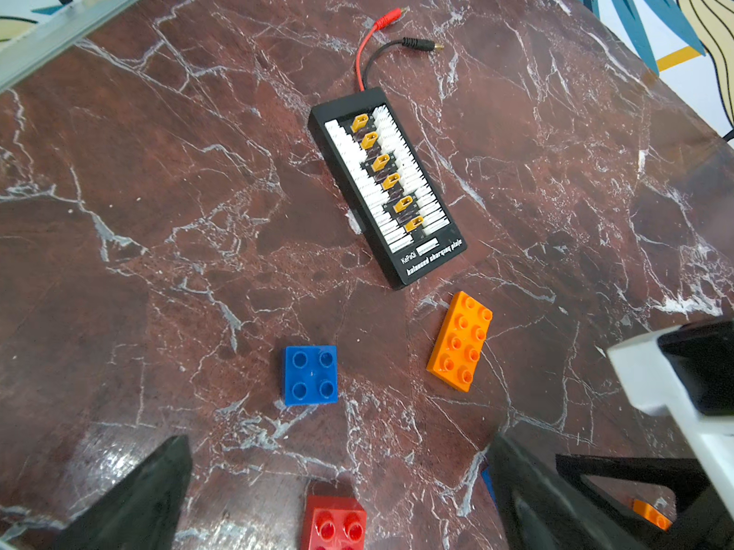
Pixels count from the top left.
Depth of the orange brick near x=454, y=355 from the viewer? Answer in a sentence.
The depth of the orange brick near x=454, y=355 is 23 centimetres.
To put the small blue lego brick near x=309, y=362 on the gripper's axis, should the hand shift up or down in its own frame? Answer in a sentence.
For pointing at the small blue lego brick near x=309, y=362, the required vertical shift in the gripper's frame is down.
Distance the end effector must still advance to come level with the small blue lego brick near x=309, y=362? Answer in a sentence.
Depth-wise, along the approach, the small blue lego brick near x=309, y=362 lies in front of the fingers by 8 centimetres.
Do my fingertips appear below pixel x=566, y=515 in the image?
No.
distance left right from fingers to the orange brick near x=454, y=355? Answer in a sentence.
The sideways correction needed to align the end effector with the orange brick near x=454, y=355 is 9 centimetres right.
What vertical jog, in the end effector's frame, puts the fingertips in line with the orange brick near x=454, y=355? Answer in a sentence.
The up/down offset of the orange brick near x=454, y=355 from the tool axis, in the gripper's own frame, is 6 centimetres down.
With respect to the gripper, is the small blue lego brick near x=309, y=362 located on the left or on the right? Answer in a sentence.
To line up with the small blue lego brick near x=309, y=362, the gripper must shift left.
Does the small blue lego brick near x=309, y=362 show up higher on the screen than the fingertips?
Yes.
